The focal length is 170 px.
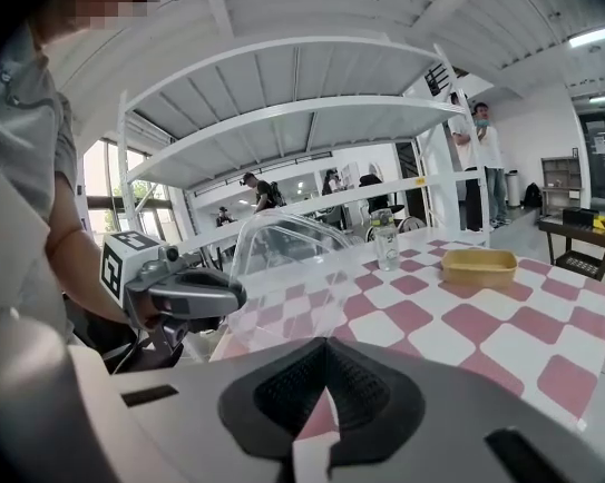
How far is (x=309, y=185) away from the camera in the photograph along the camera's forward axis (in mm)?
6116

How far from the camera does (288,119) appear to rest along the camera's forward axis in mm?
723

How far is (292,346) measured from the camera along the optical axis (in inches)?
3.51

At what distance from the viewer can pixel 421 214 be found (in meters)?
2.920

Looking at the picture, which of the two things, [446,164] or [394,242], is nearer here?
[394,242]

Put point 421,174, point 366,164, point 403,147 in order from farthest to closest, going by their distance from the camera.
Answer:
1. point 366,164
2. point 403,147
3. point 421,174

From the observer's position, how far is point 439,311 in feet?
0.742

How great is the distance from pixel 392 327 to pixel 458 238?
3.478 feet

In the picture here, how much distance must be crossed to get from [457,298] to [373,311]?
171mm

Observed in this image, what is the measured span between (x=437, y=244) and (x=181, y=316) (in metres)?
0.731

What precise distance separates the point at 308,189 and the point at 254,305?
247.29 inches

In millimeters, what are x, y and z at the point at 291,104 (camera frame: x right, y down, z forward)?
(-60, -576, 613)

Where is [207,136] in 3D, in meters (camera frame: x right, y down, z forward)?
(-0.396, -0.435, 0.609)

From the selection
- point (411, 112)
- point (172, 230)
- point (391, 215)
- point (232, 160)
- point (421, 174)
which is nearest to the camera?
point (391, 215)

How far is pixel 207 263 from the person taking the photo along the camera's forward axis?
1262 mm

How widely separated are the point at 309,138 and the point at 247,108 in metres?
0.584

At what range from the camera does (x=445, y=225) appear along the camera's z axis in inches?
46.09

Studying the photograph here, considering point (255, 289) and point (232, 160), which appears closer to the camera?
point (255, 289)

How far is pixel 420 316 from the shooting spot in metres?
0.235

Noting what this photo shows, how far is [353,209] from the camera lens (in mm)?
4351

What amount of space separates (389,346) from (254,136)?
100.0 centimetres

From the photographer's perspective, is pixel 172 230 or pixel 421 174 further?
pixel 172 230

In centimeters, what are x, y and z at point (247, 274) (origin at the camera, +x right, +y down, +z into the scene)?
(-6.0, 3.5, 18.0)
